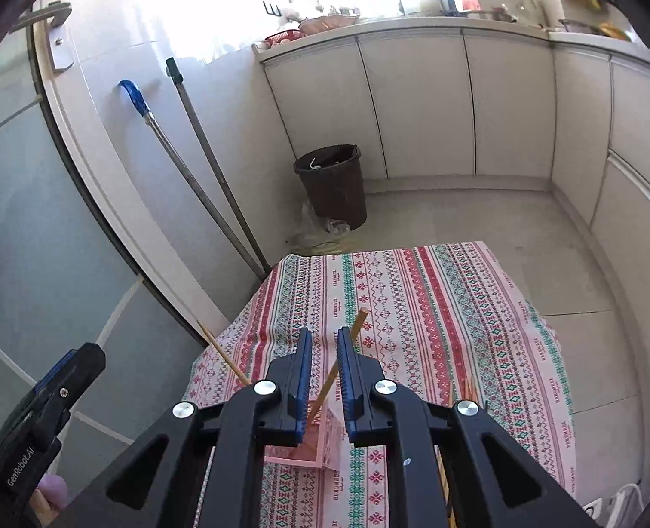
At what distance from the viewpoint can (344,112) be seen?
3.109 ft

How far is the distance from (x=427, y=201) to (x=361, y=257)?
71.6 cm

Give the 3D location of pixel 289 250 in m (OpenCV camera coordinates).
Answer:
(-0.139, -0.055, 1.037)

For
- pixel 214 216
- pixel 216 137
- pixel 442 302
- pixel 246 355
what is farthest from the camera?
pixel 216 137

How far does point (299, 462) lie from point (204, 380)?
0.921 ft

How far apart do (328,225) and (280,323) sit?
589mm

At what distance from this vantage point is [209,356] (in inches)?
17.37

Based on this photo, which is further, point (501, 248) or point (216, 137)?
point (501, 248)

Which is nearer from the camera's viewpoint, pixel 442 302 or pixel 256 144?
pixel 442 302

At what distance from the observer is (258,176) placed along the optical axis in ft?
2.89

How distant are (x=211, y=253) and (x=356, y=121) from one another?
76.1cm

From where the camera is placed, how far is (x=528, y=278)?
0.65 metres

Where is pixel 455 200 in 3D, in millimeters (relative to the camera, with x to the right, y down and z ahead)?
(564, -277, 1025)

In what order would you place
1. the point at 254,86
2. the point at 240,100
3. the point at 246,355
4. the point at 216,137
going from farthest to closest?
1. the point at 254,86
2. the point at 240,100
3. the point at 216,137
4. the point at 246,355

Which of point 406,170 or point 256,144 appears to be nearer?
point 256,144

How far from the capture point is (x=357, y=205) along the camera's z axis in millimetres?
990

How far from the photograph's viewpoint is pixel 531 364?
0.27 m

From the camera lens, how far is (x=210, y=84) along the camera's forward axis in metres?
0.61

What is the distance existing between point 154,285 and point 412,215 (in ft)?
3.09

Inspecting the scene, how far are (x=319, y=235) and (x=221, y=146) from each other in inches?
18.96

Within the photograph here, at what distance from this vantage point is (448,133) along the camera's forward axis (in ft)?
2.92

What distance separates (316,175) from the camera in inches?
34.77

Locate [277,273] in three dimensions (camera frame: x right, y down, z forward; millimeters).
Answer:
(-102, 20, 570)
